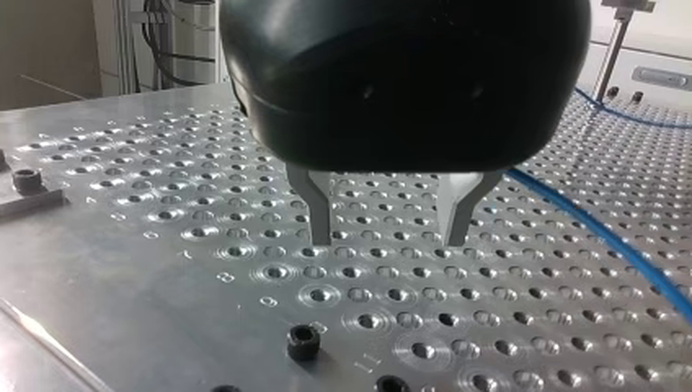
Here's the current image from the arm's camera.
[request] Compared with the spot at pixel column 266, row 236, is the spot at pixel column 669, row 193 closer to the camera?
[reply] No
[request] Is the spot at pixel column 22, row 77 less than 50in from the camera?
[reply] No
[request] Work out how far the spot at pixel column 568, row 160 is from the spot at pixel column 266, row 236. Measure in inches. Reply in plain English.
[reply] About 9.6in.
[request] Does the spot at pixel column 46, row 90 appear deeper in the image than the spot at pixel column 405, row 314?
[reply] Yes
